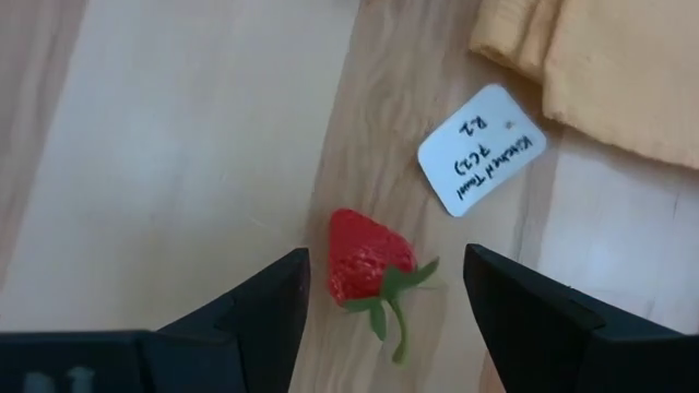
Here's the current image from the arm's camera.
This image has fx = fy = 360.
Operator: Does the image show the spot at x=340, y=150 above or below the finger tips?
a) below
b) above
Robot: b
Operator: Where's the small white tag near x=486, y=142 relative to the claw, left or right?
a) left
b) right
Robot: b
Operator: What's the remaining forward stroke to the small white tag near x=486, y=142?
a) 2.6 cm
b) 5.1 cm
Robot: b
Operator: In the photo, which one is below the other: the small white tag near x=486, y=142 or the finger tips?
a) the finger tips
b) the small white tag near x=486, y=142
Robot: a
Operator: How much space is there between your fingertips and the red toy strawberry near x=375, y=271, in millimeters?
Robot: 4 mm
